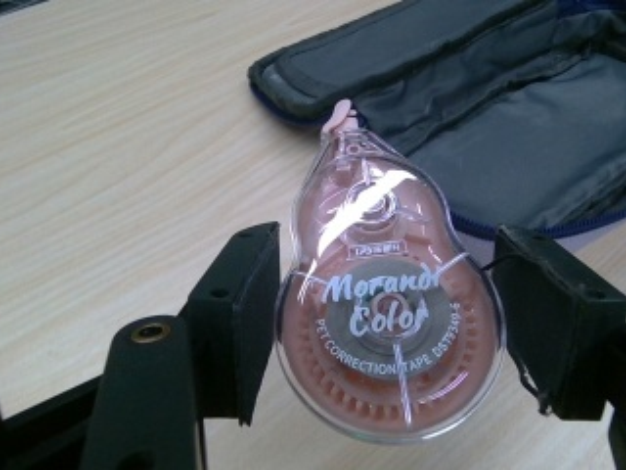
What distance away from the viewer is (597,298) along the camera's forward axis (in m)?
0.068

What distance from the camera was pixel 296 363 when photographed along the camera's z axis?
0.083 metres

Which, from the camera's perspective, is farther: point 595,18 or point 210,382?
point 595,18

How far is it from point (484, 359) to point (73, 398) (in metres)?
0.071

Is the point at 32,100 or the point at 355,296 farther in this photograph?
the point at 32,100

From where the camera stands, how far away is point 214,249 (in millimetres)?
221

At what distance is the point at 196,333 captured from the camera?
0.074 metres

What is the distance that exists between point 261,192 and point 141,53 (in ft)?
0.564

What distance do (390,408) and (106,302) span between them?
0.576 feet

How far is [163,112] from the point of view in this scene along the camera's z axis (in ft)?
0.939

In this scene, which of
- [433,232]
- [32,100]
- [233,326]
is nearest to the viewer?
[233,326]

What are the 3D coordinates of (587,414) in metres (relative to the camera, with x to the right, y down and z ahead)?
(0.049, 0.032, 0.071)

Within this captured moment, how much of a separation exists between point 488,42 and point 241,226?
0.612ft

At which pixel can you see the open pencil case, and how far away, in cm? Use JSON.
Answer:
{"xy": [562, 126], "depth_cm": 23.8}

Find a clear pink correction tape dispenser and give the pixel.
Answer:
(382, 314)

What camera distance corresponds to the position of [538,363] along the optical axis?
7.9 centimetres

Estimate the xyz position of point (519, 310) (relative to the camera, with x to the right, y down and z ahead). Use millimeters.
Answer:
(44, 16, 86)

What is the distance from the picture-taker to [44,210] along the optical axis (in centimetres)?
24.9

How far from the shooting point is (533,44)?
0.266m
